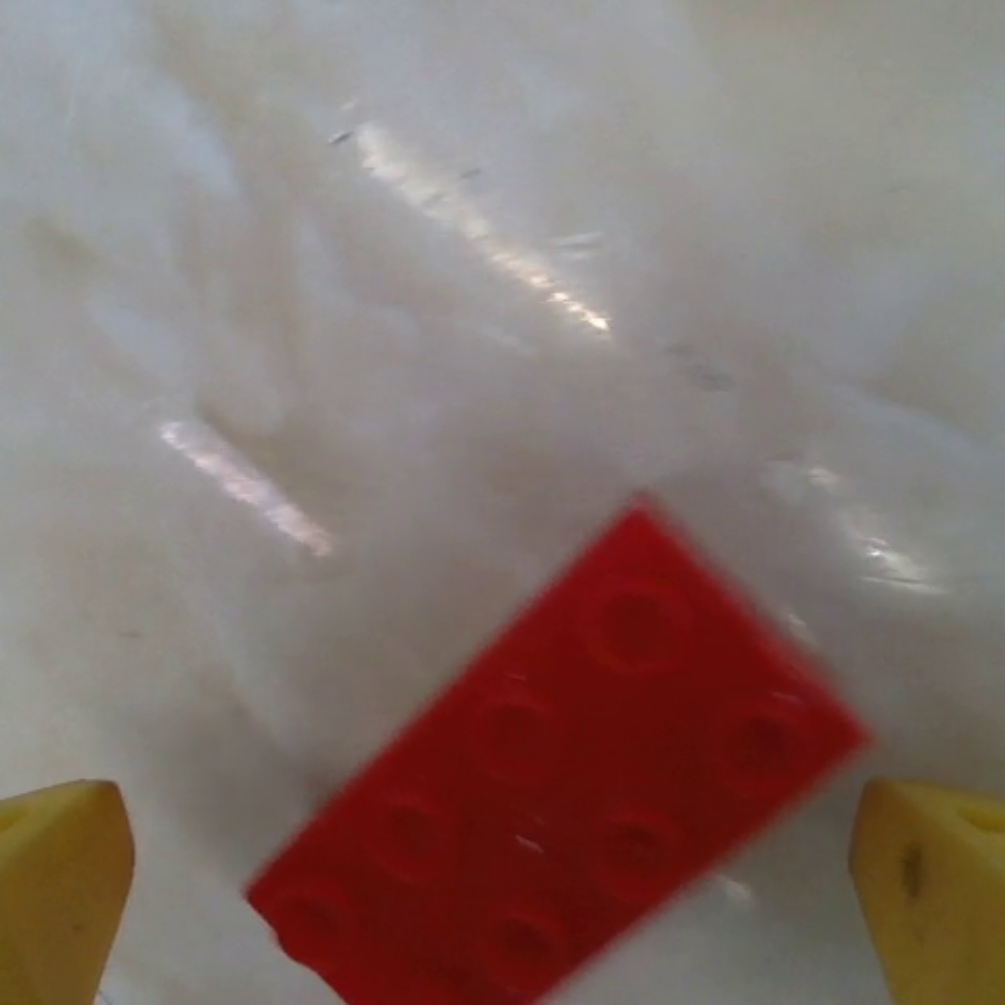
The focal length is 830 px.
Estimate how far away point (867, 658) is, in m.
0.092
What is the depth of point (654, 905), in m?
0.082
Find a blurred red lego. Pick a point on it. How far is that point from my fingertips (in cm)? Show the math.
Where the fingertips would meet: pixel (493, 822), depth ≈ 9.3 cm
Blurred red lego: pixel (562, 765), depth ≈ 8.2 cm
Ahead = object depth - fingertip depth = 8.2 - 9.3 = -1.1 cm
Right of the fingertips ≈ 0.7 cm
Down from the fingertips ≈ -1.0 cm
Straight-line distance = √(ahead² + right² + down²) = √((-1.1)² + 0.7² + (-1.0)²) = 1.6 cm
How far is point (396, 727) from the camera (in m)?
0.106
